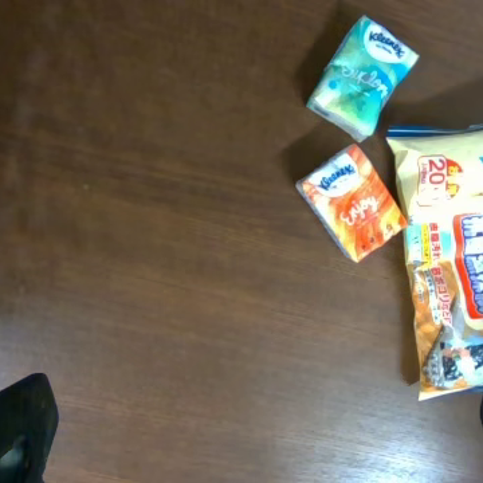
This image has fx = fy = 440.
If the arm must grab whichever item is horizontally nearer the right edge of the image, which does it take, the packet @ (475, 173) or the orange kleenex pack?

the packet

If the photo were rotated a quarter turn clockwise, would the orange kleenex pack end up nearer the top or bottom?

bottom

